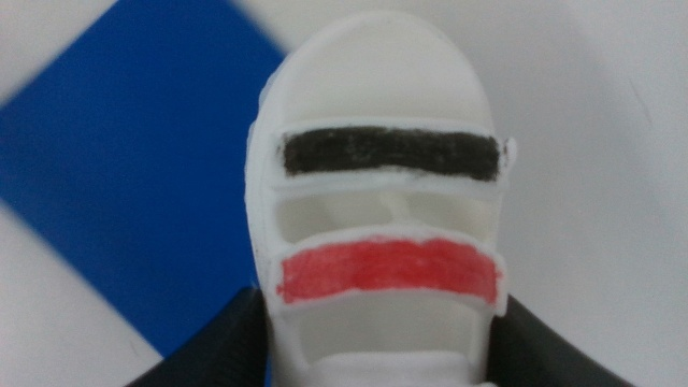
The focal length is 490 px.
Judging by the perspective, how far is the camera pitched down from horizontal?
79°

